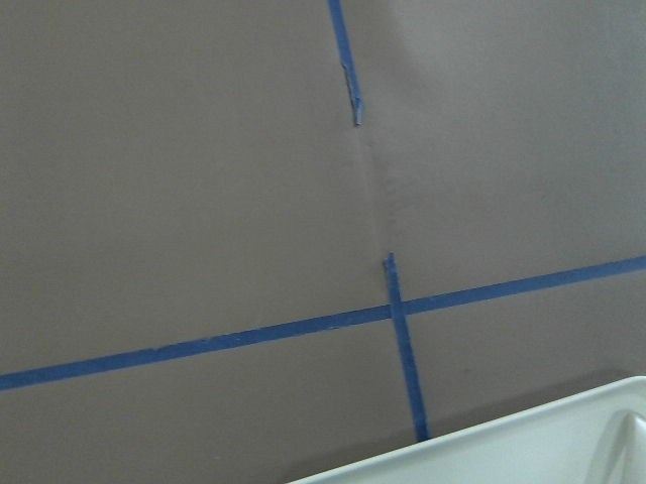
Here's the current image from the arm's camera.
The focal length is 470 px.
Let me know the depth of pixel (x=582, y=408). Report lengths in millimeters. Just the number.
329

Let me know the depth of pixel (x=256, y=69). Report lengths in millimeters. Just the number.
369

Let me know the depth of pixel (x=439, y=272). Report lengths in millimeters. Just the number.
344

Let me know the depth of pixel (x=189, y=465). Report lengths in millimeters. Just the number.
297

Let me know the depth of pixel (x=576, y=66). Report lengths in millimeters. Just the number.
401

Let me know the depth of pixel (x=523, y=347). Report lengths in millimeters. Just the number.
337

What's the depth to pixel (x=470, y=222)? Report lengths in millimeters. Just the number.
357

